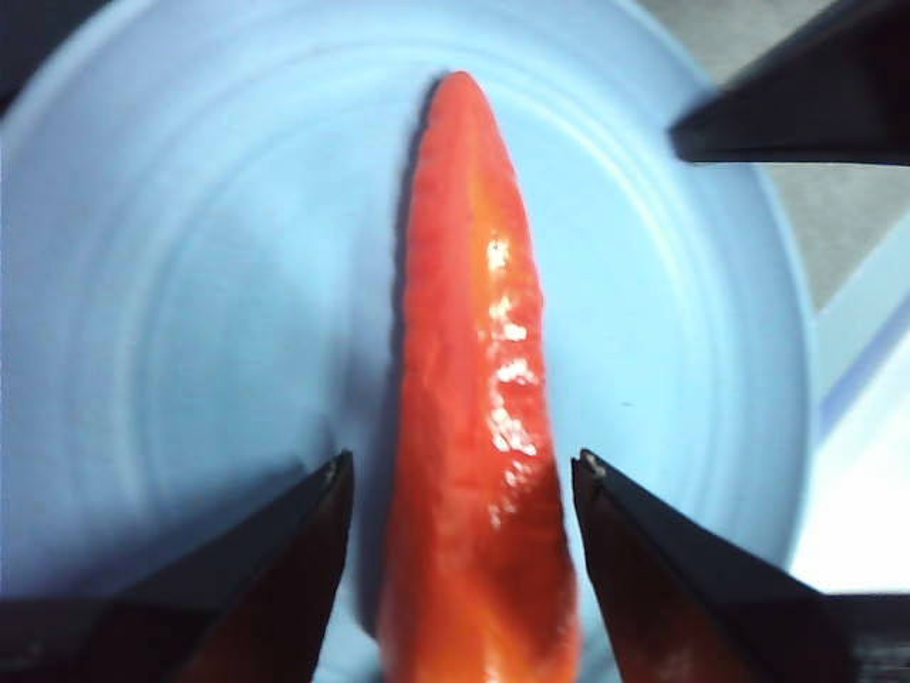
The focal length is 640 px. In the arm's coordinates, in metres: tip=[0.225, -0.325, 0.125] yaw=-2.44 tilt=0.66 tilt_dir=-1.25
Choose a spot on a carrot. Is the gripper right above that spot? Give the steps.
Carrot: pixel (477, 357)
Where the gripper would land: (465, 472)
Offset right in the picture: about -0.002 m
Offset up in the picture: about 0.021 m
Picture right, in the arm's axes = (cos(yaw), sin(yaw)) = (cos(-2.44), sin(-2.44)) = (-0.764, -0.645)
Picture up, in the arm's axes = (-sin(yaw), cos(yaw)) = (0.645, -0.764)
Move = offset right * picture right + offset up * picture up = -0.002 * (-0.764, -0.645) + 0.021 * (0.645, -0.764) = (0.015, -0.015) m
Goal = tip + move = (0.225, -0.325) + (0.015, -0.015) = (0.240, -0.340) m
Distance to move = sqrt(0.015^2 + (-0.015)^2) = 0.021 m
Lined up (within 0.02 m)? 0.021 >= 0.02, so no
